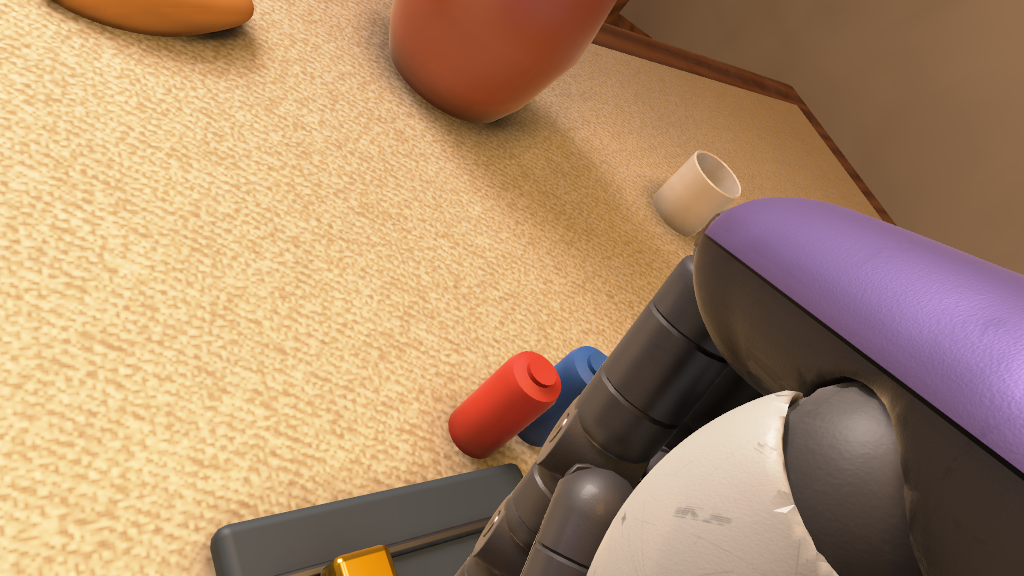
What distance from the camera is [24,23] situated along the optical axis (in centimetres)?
56.4

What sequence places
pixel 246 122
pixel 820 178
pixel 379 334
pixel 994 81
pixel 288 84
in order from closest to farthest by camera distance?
pixel 379 334 < pixel 246 122 < pixel 288 84 < pixel 820 178 < pixel 994 81

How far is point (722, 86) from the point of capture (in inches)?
53.63

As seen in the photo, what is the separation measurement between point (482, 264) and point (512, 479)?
0.226m

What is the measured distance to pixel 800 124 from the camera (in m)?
1.491

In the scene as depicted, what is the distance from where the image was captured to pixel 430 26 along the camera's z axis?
2.407 ft

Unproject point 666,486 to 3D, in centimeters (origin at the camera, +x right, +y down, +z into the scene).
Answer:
(2.7, 3.5, 13.4)

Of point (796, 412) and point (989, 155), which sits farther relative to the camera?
point (989, 155)

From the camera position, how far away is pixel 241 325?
0.518 m

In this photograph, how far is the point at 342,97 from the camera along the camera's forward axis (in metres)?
0.727

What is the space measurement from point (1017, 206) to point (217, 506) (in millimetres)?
1882

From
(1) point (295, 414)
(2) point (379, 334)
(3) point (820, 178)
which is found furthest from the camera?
(3) point (820, 178)

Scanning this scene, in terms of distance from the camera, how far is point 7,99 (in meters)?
0.518

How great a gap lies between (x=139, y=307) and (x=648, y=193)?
642 mm

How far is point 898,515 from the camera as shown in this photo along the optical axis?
0.363ft

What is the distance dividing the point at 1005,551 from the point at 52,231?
52.6cm

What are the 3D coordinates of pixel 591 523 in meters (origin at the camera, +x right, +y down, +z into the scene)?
(0.022, 0.064, 0.208)

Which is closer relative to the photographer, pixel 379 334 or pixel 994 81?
pixel 379 334

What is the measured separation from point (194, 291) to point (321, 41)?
350 millimetres

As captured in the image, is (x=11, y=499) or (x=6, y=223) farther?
(x=6, y=223)

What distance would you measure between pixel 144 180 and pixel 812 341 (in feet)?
1.701

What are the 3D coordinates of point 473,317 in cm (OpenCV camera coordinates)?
(-3.3, 2.5, 65.1)

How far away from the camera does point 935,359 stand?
0.369ft
